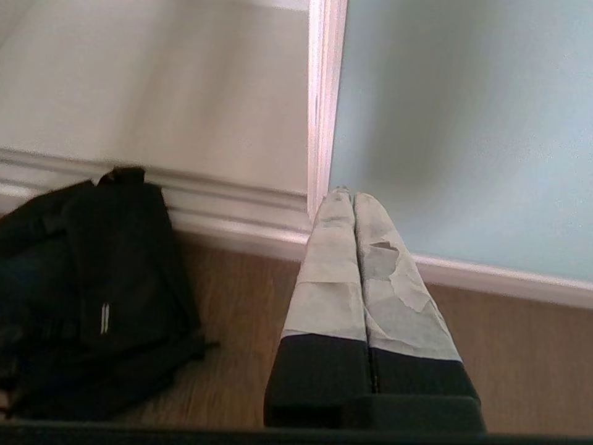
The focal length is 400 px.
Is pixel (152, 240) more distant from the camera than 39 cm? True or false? true
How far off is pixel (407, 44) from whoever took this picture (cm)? 31.9 cm
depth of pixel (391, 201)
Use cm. 48.6 cm
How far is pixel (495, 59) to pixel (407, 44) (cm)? 7.2 cm
